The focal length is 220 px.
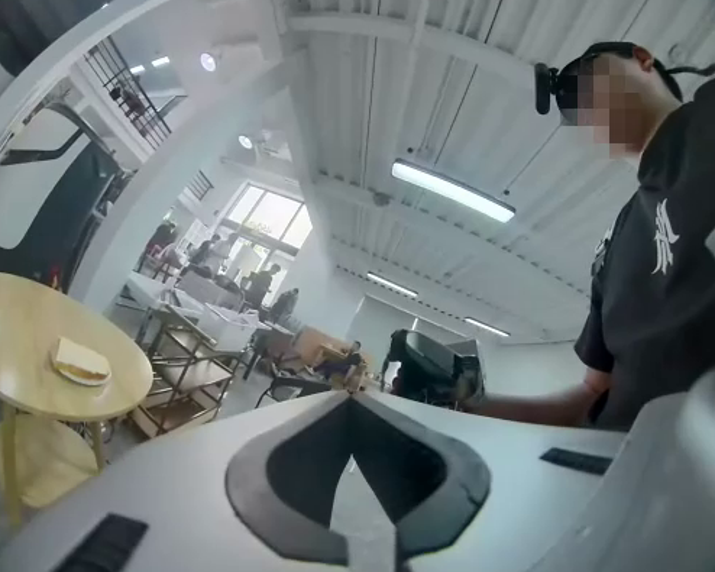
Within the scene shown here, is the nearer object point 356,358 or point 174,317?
point 174,317

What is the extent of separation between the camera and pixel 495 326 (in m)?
4.073

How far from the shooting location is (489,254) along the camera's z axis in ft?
7.983

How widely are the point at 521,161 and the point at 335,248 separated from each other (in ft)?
11.293

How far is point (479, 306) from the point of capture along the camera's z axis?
4133mm

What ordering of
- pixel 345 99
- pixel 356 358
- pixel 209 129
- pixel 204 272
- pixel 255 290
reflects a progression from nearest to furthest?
pixel 209 129 < pixel 345 99 < pixel 204 272 < pixel 255 290 < pixel 356 358

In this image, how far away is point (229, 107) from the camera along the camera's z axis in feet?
3.174

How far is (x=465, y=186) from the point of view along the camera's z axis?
157.1 cm

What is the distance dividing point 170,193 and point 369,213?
98.13 inches

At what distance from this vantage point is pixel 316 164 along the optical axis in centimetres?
239.3

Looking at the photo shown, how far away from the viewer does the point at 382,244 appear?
12.196 feet

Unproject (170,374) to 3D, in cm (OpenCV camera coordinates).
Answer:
(-95.9, 46.2, 87.6)

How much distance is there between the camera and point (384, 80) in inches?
49.29

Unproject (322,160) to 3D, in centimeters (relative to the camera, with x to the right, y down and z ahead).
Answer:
(-41.9, -149.7, 235.1)

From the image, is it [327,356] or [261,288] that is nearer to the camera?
[261,288]

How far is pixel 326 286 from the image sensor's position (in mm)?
4743

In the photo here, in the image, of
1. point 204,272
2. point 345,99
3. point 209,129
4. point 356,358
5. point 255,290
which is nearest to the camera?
point 209,129

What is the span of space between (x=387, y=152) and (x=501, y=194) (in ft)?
3.841

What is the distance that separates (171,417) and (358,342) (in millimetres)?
3851

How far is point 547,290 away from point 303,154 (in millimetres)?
3507

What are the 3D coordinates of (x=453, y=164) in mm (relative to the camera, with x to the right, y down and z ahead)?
(870, -1091, 1720)

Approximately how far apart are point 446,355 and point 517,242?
2.714 metres
